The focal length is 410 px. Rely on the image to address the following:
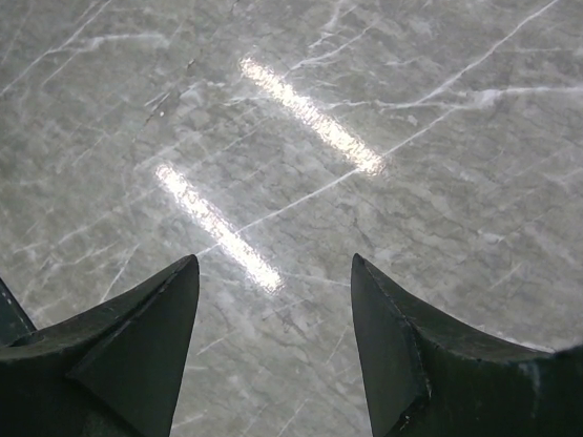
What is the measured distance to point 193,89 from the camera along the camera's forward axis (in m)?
0.384

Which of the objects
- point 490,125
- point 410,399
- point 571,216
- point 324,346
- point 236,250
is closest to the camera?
point 410,399

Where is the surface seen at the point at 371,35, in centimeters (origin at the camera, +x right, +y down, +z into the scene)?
(6.5, -15.0, 33.5)

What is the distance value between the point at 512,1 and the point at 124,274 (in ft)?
1.306

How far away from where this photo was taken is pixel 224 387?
35.1cm

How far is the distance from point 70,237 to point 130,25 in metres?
0.224

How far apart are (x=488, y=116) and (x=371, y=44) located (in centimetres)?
10.9

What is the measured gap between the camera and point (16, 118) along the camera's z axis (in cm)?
45.3

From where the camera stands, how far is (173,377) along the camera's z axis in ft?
0.392

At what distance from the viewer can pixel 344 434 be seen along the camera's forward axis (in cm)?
31.7

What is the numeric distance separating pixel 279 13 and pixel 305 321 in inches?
10.54

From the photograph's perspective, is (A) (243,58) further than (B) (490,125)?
Yes

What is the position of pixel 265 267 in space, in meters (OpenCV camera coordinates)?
(-0.022, 0.041, 0.348)

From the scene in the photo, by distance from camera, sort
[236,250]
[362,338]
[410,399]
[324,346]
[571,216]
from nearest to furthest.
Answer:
[410,399] → [362,338] → [571,216] → [324,346] → [236,250]

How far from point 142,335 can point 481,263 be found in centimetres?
26.6

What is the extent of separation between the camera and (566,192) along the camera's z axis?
0.933ft

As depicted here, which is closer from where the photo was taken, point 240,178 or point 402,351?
point 402,351

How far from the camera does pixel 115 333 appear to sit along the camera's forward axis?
0.266 ft

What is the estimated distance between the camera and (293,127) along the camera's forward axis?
0.350 m

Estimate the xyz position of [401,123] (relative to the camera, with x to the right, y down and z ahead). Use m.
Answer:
(0.086, -0.074, 0.323)

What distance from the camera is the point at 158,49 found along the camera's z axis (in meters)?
0.400

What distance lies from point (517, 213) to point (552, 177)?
0.112 feet

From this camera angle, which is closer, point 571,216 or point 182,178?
point 571,216
